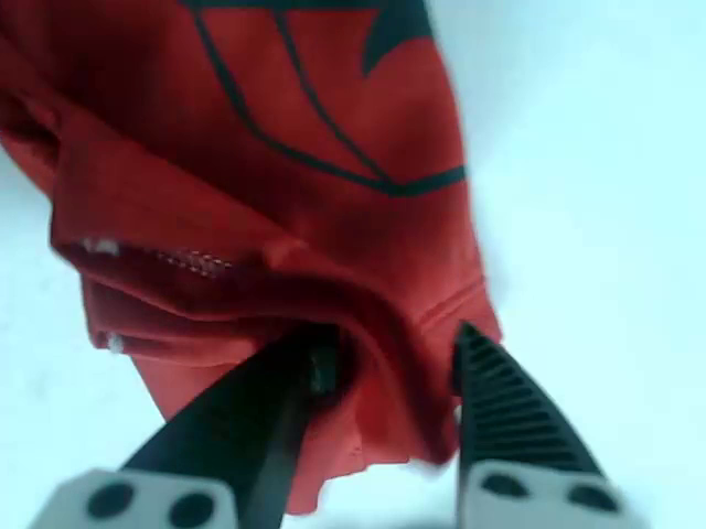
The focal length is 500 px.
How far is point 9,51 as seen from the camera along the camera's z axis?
12.5cm

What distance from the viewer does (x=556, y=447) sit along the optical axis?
0.284ft

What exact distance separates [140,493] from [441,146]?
0.370ft

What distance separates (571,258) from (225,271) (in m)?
0.12

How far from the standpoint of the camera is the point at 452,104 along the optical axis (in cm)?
14.4

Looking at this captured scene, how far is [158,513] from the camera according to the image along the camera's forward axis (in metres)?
0.07

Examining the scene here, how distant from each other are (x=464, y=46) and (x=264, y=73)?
0.191 ft

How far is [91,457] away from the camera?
0.18m

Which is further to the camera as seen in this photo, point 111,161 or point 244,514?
point 111,161

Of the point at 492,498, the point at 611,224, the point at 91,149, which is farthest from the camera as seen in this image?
the point at 611,224

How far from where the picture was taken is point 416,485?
0.21 metres

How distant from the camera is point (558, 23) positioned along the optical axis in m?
0.15

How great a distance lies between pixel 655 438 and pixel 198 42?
9.16 inches

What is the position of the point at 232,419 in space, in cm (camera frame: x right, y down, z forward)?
(-2.5, 2.9, 9.3)

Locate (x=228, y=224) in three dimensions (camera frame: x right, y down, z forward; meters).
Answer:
(-0.036, -0.011, 0.131)

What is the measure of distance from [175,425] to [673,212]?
173mm

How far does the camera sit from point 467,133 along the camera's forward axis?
0.15m

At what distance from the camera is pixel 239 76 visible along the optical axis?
13.4cm

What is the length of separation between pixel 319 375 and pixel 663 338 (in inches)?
5.84

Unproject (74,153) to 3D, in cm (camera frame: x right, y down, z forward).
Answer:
(-7.2, -2.8, 12.3)

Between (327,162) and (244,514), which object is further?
(327,162)

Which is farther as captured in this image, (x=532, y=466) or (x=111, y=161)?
(x=111, y=161)

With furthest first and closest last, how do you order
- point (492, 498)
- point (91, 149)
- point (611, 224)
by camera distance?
point (611, 224) > point (91, 149) > point (492, 498)
